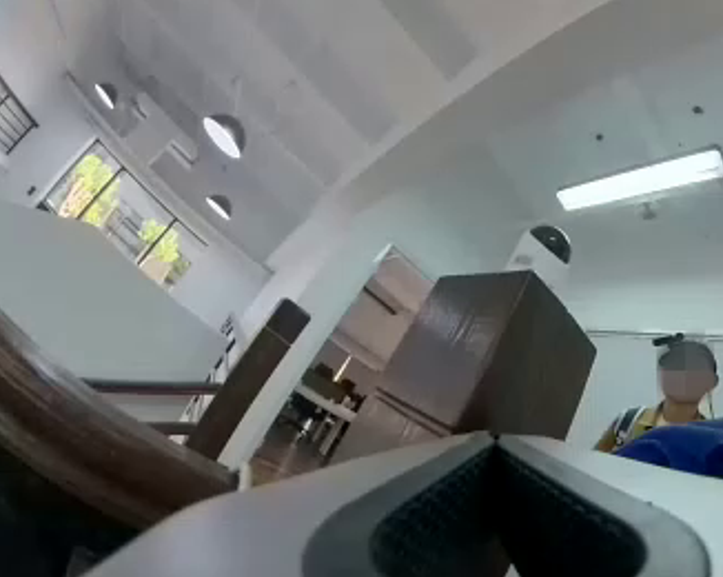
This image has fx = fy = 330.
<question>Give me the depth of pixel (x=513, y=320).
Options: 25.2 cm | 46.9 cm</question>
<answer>25.2 cm</answer>
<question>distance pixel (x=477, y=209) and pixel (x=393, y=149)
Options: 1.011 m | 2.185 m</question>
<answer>2.185 m</answer>
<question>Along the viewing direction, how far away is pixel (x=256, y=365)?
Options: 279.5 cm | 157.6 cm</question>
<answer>157.6 cm</answer>
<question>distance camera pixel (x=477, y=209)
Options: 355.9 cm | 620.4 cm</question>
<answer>355.9 cm</answer>
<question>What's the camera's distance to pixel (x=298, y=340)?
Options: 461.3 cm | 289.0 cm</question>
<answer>289.0 cm</answer>
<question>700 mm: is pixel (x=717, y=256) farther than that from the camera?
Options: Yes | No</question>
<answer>Yes</answer>
